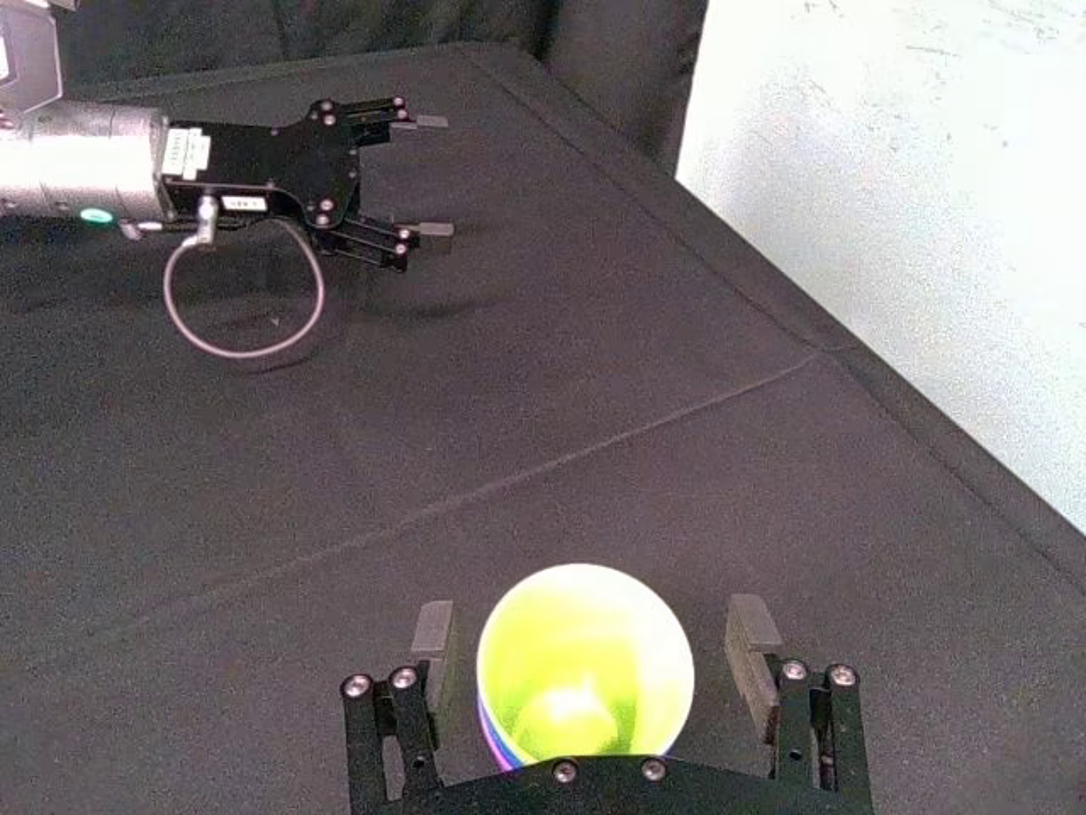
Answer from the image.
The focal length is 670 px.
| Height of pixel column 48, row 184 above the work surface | 11.5 cm |
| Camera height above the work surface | 29.7 cm |
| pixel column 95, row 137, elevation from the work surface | 13.2 cm |
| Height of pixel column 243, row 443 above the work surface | 0.0 cm |
